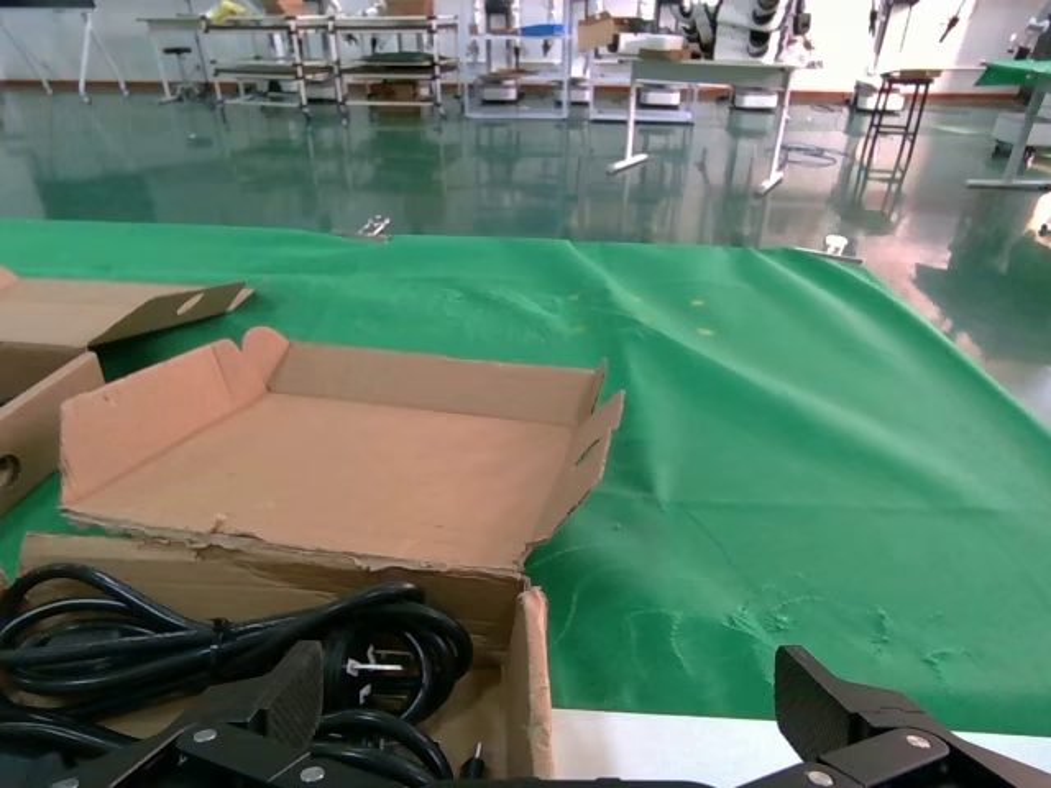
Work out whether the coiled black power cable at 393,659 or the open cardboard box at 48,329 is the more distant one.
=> the open cardboard box
